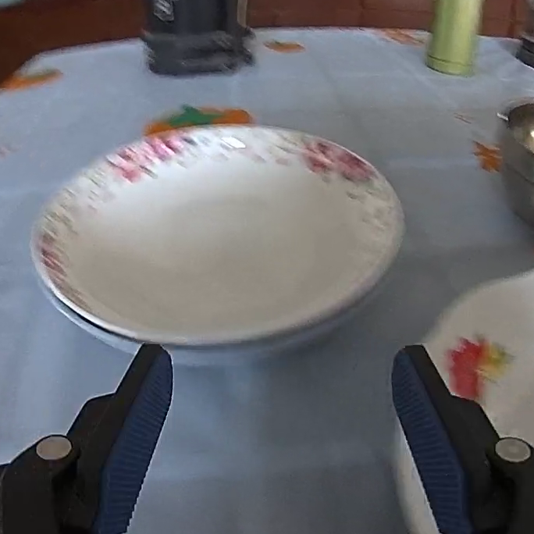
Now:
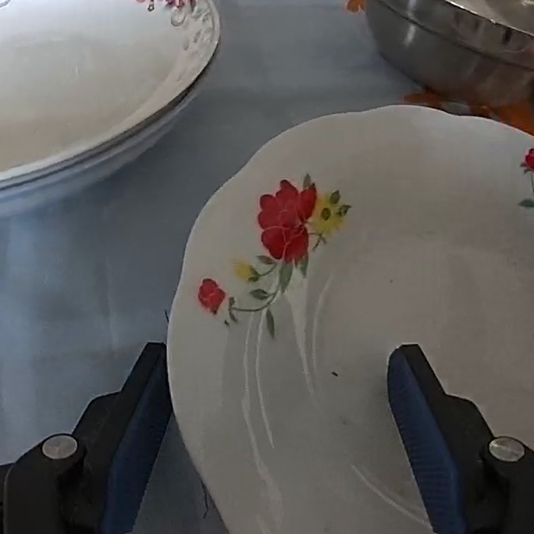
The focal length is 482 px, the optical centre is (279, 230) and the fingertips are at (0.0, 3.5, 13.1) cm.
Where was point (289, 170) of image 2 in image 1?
[464, 329]
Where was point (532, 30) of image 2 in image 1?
out of view
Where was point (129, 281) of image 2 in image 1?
[340, 419]
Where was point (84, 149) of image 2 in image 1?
[305, 317]
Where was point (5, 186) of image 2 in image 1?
[235, 343]
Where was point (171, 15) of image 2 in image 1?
[347, 188]
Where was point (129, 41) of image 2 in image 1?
[313, 210]
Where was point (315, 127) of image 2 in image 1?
[483, 296]
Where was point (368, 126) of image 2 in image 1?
[523, 291]
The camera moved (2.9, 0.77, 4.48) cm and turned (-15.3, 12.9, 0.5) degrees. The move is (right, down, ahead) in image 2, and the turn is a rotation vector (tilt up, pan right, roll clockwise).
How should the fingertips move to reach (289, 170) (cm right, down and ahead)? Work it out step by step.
Match in image 1: (464, 329)
Lens distortion: too large to triangulate
Depth ≈ 14.4 cm
Right of the camera = (x − centre x) × depth / focal length = (289 − 279) × 14.4 / 482 = 0.3 cm
Down from the camera = (y − centre y) × depth / focal length = (170 − 230) × 14.4 / 482 = -1.8 cm
Offset = (right, down, depth) − fingertips = (0.3, -1.8, 14.4) − (0.0, 3.5, 13.1) = (0.3, -5.3, 1.3) cm
Between the fingers? no
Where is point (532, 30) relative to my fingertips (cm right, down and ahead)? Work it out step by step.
Match in image 1: out of view, so can't triangulate
Depth ≈ 23.3 cm
Right of the camera ≈ 14.6 cm
Down from the camera ≈ -11.5 cm
Offset = (right, down, depth) − fingertips = (14.6, -11.5, 23.3) − (0.0, 3.5, 13.1) = (14.6, -15.0, 10.2) cm
Between the fingers? no
